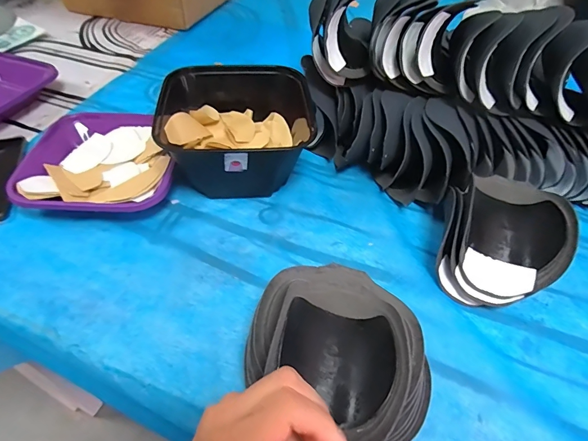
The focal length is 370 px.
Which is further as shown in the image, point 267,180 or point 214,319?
point 267,180

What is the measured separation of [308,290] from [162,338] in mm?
146

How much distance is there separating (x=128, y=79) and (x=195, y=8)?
27.8 centimetres

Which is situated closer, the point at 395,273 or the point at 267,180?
the point at 395,273

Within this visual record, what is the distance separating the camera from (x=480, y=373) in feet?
1.115

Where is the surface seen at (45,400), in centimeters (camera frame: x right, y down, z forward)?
(-67.1, 48.7, 97.9)

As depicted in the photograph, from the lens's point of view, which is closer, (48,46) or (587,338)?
(587,338)

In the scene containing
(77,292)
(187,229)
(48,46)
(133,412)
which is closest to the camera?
(133,412)

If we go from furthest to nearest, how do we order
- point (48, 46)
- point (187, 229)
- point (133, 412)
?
point (48, 46), point (187, 229), point (133, 412)

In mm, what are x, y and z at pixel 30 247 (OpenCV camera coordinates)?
(-296, 31, 406)

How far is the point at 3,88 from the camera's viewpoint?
2.106 ft

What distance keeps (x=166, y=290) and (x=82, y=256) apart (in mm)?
109

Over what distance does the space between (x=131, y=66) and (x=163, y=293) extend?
0.536 metres

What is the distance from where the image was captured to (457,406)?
0.325 metres

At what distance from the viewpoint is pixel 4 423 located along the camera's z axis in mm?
987

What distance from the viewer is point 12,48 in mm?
744

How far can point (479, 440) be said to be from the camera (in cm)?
31.0

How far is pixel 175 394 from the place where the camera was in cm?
31.8

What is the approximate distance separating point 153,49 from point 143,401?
70.3 cm

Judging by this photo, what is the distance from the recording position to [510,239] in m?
0.398

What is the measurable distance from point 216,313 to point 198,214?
13.9cm

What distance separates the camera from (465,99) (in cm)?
45.8

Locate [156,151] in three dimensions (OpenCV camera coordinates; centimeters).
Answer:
(-19.0, -9.6, 50.5)
